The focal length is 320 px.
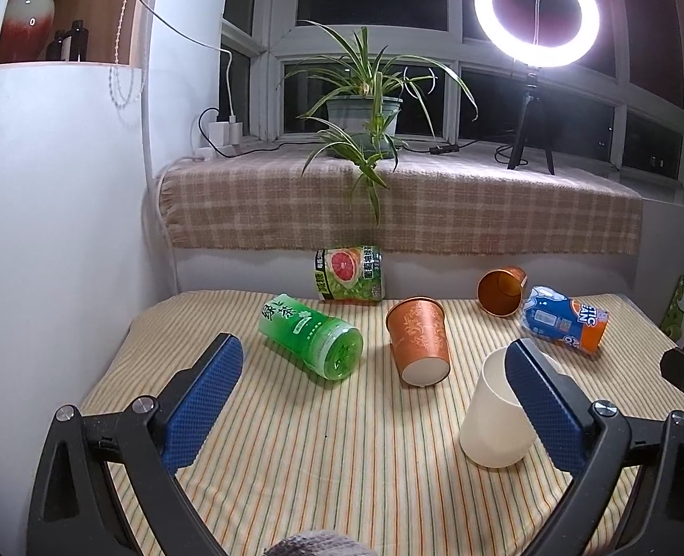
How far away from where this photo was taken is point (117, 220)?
39.6 centimetres

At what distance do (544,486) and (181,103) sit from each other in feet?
2.57

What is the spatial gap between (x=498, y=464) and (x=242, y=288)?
18.26 inches

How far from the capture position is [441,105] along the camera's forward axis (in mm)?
1032

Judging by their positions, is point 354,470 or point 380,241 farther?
point 380,241

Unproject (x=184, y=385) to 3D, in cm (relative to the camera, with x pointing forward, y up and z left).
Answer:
(7.9, -3.1, 4.5)

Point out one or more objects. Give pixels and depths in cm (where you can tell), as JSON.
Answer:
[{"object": "striped tablecloth", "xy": [349, 460], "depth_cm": 24.7}, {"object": "white wall", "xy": [49, 232]}, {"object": "ring light", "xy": [538, 12]}, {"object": "copper cup", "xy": [499, 291], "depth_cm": 43.6}, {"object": "potted plant", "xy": [365, 118]}, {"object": "orange patterned cup", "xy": [419, 341], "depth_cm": 31.0}]

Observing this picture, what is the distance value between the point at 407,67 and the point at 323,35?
0.34m

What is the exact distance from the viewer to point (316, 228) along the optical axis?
18.97 inches

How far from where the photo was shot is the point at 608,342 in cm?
34.1

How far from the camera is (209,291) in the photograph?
0.50 m

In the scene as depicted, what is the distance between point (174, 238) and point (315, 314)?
0.32 metres

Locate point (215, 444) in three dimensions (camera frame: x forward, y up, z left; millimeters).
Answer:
(253, -157, 120)

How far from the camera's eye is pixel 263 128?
1047mm

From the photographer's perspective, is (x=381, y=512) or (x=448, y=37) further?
(x=448, y=37)

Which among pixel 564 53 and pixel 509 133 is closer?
pixel 564 53

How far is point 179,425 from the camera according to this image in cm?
6.9

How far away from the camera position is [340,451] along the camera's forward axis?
25.6 centimetres
